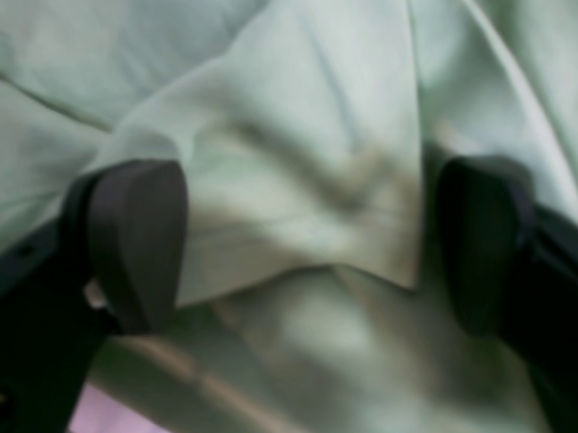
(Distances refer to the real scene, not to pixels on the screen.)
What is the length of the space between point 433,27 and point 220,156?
74mm

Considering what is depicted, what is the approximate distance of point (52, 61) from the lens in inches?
5.41

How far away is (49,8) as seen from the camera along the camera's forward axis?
6.21 inches

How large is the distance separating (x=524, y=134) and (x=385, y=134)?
0.146 feet

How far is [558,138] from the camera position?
0.379 ft

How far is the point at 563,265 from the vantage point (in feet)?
0.214

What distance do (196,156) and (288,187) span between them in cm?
2.7

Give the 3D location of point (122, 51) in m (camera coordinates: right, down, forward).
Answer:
(-0.059, -0.059, 0.150)

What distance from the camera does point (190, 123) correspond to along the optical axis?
0.371 ft

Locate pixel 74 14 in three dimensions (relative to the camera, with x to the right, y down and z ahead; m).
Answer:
(-0.079, -0.075, 0.156)

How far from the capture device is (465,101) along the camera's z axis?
0.394 feet

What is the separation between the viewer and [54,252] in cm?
7.2

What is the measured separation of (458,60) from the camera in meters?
0.121

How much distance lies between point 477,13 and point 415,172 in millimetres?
54

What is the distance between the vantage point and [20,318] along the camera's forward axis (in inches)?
2.57

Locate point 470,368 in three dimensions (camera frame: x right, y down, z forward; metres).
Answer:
(0.058, 0.048, 0.130)

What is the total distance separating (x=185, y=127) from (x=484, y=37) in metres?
0.089

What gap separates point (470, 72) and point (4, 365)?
0.422ft
